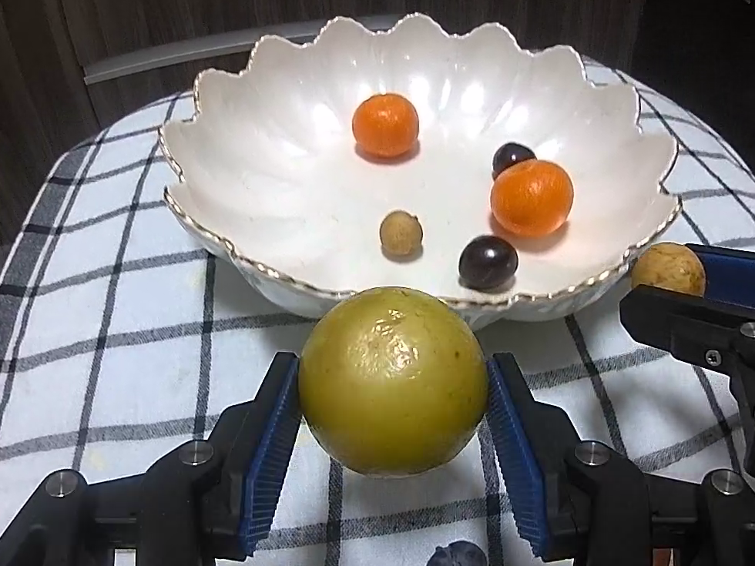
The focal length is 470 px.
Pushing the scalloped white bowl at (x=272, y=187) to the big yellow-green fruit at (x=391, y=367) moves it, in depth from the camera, closer
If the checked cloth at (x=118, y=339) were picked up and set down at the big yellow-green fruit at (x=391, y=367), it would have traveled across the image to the right.
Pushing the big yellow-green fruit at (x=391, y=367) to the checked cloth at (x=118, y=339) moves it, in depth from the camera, farther
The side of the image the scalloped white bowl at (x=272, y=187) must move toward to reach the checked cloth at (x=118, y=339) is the left.
